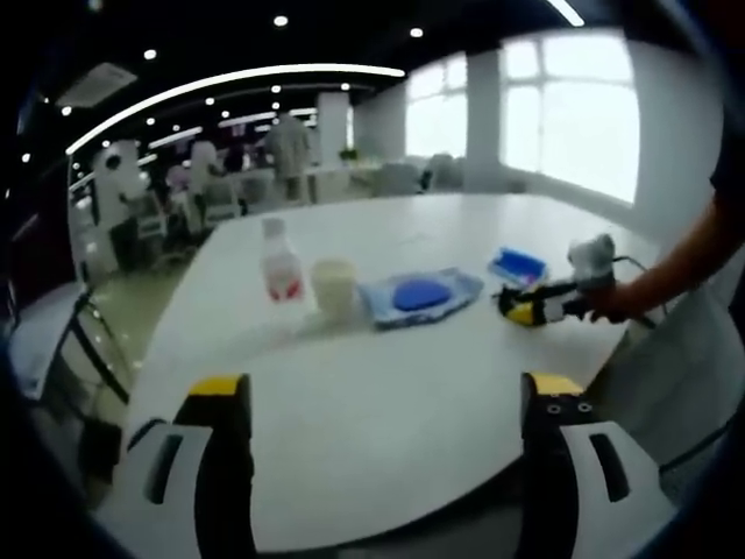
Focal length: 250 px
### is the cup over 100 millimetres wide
nope

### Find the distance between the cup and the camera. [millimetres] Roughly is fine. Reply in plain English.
From the lens, the cup is about 341 millimetres away.

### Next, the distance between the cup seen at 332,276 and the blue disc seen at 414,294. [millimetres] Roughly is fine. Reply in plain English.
The direct distance between the cup seen at 332,276 and the blue disc seen at 414,294 works out to 156 millimetres.

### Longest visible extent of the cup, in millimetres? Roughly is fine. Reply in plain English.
Measured along its longest side, the cup is about 92 millimetres.

